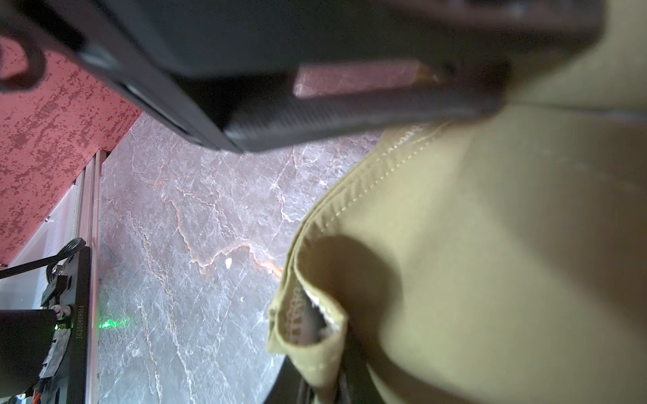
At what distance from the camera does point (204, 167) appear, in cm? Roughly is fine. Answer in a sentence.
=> The camera sees point (204, 167) at a depth of 22 cm.
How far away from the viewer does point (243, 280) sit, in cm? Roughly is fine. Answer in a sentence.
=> Relative to the camera, point (243, 280) sits at a depth of 15 cm.
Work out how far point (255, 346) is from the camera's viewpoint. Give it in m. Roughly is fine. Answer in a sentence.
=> Measured from the camera, point (255, 346) is 0.13 m away.
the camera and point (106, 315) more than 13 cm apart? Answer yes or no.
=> yes
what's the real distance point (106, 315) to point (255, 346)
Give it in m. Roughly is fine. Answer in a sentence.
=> The Euclidean distance from point (106, 315) to point (255, 346) measures 0.18 m.
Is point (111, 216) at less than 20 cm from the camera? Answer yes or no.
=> no
